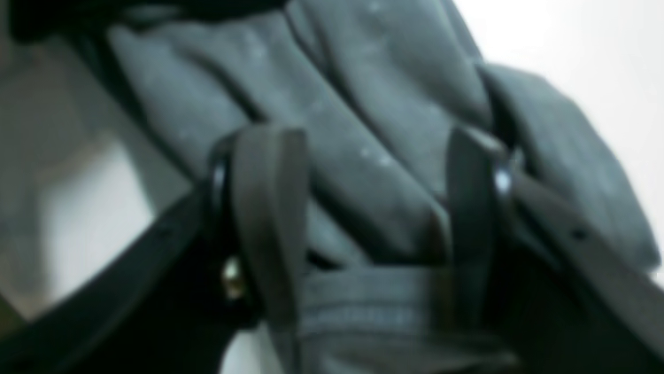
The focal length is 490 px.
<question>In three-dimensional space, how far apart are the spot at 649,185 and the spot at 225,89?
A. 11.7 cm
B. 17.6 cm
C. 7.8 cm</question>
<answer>B.</answer>
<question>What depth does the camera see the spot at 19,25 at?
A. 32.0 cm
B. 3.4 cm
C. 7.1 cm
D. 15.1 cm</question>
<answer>D.</answer>
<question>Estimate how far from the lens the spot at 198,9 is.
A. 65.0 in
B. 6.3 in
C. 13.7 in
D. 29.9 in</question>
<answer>B.</answer>
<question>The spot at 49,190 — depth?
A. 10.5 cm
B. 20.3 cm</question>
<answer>B.</answer>
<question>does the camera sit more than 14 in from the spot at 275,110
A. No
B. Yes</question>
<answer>A.</answer>
